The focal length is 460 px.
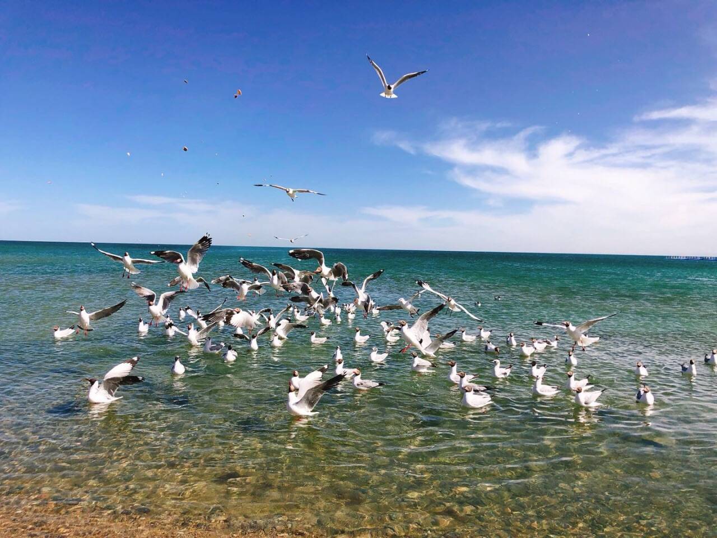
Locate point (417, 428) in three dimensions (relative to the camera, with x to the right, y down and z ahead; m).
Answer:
(1.25, 3.40, 9.75)

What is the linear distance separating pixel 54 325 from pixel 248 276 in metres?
35.5

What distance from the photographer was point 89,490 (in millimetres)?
6961

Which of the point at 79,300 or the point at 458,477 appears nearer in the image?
the point at 458,477

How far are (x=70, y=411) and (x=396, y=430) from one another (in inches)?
285

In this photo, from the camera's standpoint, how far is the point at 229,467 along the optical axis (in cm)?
782

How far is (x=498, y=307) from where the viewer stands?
30344 mm

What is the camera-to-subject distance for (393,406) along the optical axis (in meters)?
11.1

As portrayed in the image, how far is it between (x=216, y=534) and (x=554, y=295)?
125 feet

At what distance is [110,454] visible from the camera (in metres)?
8.16

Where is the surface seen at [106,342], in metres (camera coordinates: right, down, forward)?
(-9.79, 2.86, 17.72)

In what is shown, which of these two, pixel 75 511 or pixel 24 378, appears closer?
pixel 75 511

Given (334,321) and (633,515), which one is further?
(334,321)

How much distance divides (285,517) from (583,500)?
458 centimetres

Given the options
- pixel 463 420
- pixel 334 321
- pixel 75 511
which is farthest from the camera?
pixel 334 321

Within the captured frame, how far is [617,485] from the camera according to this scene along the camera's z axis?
754 cm

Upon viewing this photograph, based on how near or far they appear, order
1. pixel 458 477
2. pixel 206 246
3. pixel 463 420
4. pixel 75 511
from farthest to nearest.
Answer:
1. pixel 206 246
2. pixel 463 420
3. pixel 458 477
4. pixel 75 511

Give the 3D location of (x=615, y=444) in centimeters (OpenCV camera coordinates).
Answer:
(509, 347, 905)

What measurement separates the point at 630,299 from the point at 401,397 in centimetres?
3288

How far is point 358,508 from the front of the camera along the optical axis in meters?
6.77

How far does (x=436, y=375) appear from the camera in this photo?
14.0 metres

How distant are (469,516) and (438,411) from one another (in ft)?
13.7

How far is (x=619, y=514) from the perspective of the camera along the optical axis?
6.79 metres
